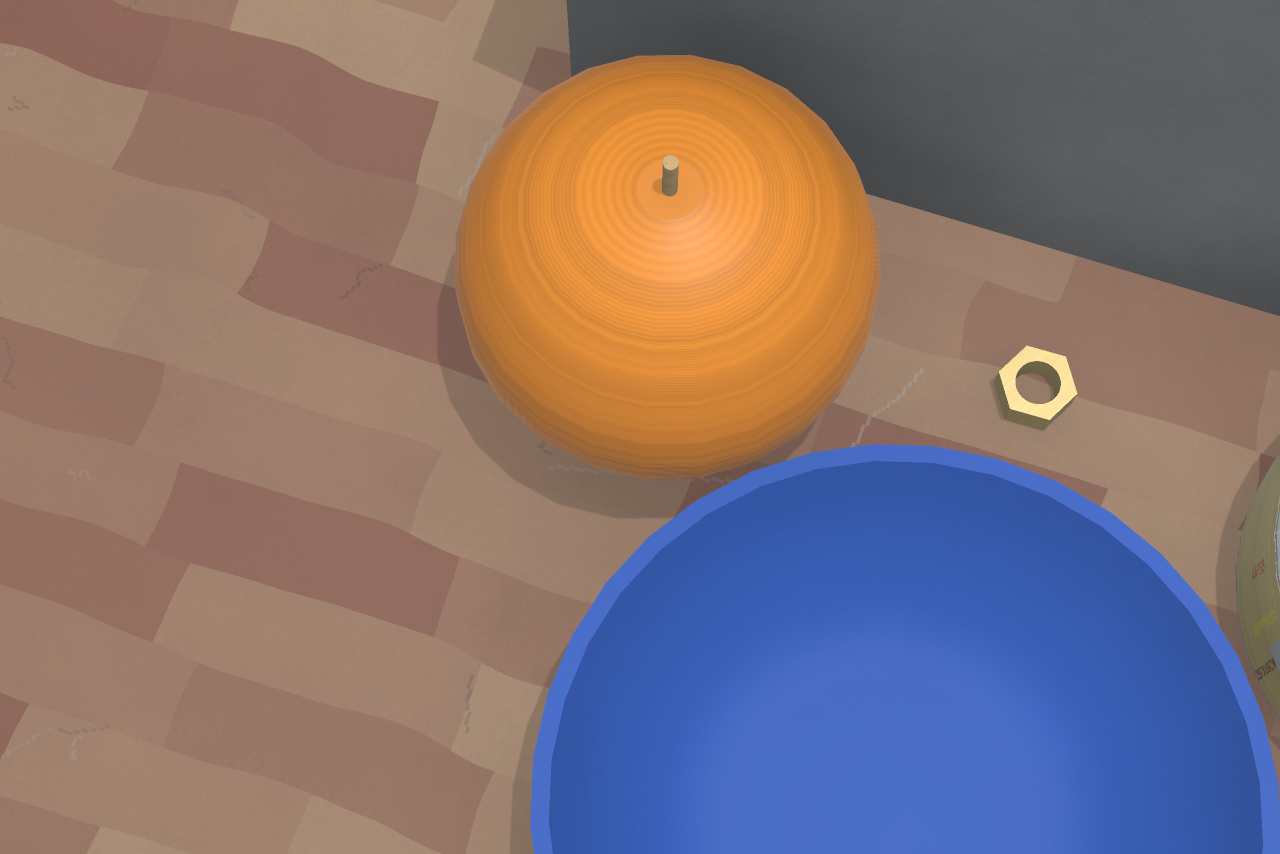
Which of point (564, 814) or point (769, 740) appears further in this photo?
point (769, 740)

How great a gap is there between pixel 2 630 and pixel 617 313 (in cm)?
13.3

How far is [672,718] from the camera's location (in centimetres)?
38.5

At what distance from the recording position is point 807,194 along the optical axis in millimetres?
359

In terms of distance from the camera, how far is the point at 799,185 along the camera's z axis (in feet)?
1.177

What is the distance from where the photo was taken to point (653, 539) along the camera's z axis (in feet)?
1.223

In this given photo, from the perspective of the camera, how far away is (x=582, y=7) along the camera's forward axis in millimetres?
392

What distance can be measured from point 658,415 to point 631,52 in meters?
0.079

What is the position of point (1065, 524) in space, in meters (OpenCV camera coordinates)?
(0.072, 0.017, 0.377)

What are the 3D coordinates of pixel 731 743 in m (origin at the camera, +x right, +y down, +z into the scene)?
(0.016, 0.056, 0.390)

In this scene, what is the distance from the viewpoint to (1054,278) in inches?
16.57

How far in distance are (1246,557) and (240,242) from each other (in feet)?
0.638

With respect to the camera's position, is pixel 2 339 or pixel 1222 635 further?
pixel 2 339

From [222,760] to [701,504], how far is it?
98mm

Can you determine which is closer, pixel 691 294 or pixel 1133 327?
pixel 691 294

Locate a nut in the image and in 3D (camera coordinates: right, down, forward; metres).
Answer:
(1044, 368), at (0.075, -0.011, 0.411)

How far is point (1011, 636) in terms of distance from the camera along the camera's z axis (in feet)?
1.284

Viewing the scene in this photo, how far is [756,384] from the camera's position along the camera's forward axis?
35.9 cm
